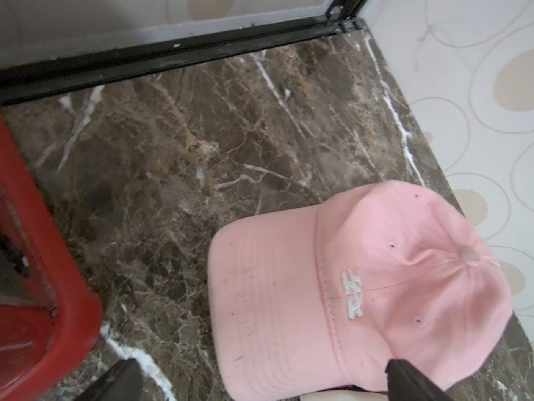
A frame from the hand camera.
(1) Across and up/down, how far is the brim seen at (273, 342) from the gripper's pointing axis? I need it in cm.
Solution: 0.7 cm right, 4.3 cm down
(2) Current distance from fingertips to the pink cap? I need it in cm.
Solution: about 11.3 cm
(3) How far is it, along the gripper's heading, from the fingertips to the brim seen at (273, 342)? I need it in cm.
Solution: about 4.8 cm
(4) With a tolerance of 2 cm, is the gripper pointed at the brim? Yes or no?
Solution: no
